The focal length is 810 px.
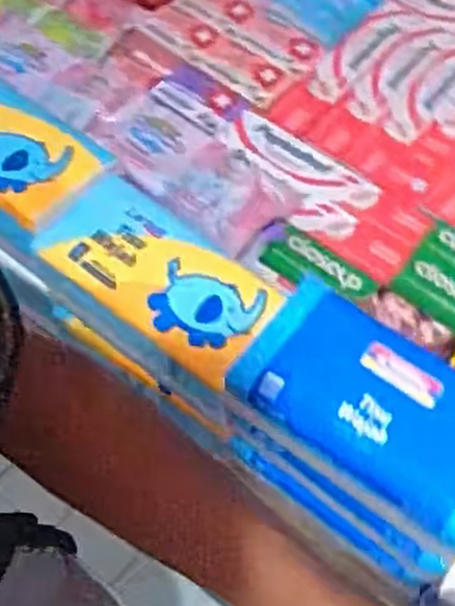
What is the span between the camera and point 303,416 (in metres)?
0.515

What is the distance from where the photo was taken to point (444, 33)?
881 millimetres

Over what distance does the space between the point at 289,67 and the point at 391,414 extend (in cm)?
48.6

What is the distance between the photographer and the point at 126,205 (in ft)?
2.075

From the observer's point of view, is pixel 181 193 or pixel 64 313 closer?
pixel 64 313

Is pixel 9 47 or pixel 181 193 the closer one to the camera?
pixel 181 193

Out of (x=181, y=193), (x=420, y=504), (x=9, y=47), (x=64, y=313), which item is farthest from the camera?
(x=9, y=47)

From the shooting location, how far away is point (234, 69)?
2.854 ft

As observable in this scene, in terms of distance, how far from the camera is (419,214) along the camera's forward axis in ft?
2.473

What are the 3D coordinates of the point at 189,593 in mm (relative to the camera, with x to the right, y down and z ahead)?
(-64, 494, 1362)

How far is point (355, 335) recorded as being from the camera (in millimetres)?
530

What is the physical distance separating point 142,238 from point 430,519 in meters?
0.292

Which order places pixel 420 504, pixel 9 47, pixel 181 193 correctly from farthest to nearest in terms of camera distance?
pixel 9 47 > pixel 181 193 > pixel 420 504

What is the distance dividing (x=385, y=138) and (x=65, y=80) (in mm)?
312

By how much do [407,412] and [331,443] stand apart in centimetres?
5.2

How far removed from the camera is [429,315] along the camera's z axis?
0.699 m

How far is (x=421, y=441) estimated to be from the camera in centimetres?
49.2

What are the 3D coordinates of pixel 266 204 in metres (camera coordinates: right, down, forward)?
(0.035, -0.085, 0.716)

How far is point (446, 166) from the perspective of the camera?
78.4 centimetres

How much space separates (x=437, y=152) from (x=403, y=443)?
39.3 cm

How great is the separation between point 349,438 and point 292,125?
0.404m

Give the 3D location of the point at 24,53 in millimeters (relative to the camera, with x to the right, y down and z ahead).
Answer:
(-193, -238, 816)
